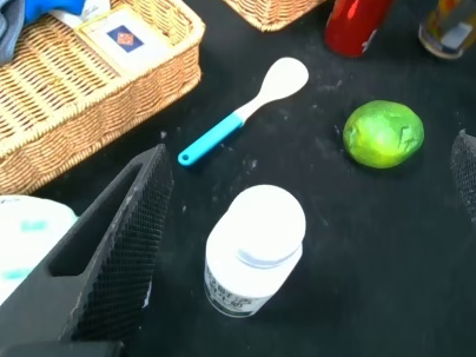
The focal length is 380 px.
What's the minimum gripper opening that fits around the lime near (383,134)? Something like 3.0 inches.
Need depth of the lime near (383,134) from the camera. Roughly 13.8 inches from the viewpoint.
